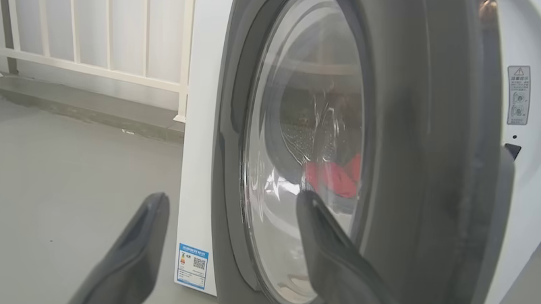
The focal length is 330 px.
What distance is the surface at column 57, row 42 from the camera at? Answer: Approximately 56.4 inches.
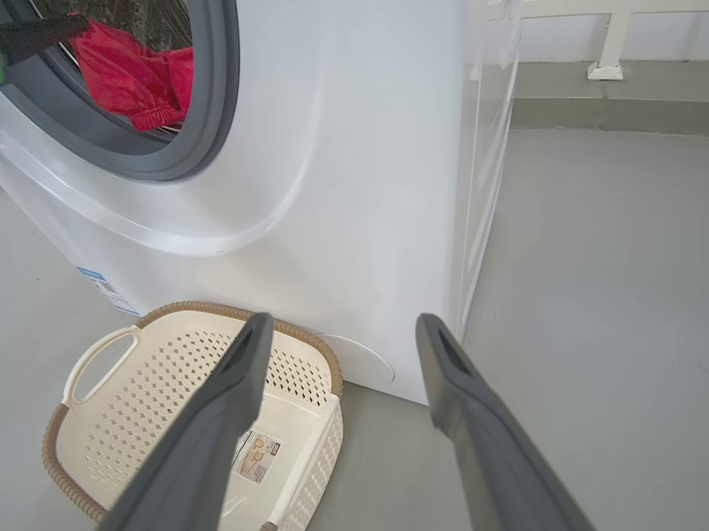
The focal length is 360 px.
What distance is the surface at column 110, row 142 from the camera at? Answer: Approximately 13.7 inches.
